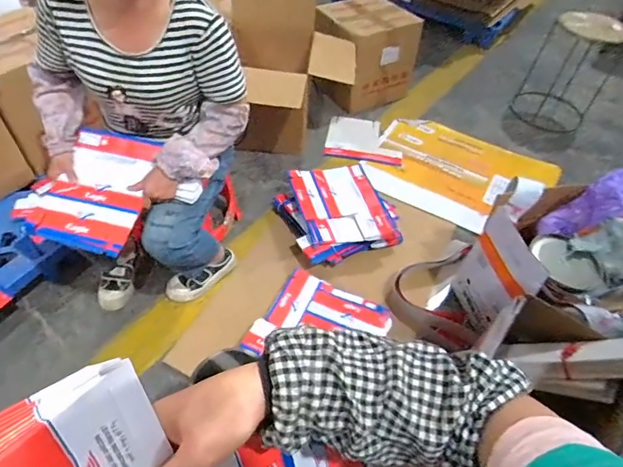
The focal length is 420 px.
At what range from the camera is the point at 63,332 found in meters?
1.249

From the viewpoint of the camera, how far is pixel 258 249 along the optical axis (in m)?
1.455

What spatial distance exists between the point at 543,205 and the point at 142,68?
109.6cm

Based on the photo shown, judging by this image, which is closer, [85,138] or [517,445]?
[517,445]

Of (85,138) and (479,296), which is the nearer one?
(85,138)

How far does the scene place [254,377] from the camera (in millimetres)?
315

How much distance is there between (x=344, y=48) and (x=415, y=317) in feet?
3.750

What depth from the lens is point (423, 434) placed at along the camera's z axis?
32.6 centimetres

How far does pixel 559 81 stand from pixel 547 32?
31.0cm

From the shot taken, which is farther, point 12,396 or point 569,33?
point 569,33

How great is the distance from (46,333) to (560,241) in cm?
147.8

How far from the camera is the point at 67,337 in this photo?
1246mm

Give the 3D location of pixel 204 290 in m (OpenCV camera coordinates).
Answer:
(-0.350, 0.186, 1.343)

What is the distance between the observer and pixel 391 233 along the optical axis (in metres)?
1.477

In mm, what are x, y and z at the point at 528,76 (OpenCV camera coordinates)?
(1242, -901, 2428)

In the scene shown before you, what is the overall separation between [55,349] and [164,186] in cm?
65.9

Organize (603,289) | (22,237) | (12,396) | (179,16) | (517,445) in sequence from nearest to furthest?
(517,445), (179,16), (603,289), (12,396), (22,237)

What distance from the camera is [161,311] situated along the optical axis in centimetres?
135.4

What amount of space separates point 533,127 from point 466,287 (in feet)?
4.401

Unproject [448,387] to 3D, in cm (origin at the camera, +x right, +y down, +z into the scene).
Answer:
(11.0, 12.4, 34.0)

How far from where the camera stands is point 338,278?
1.470 metres

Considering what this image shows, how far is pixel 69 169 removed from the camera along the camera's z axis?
1.030 m

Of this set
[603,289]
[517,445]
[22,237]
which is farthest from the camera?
[22,237]
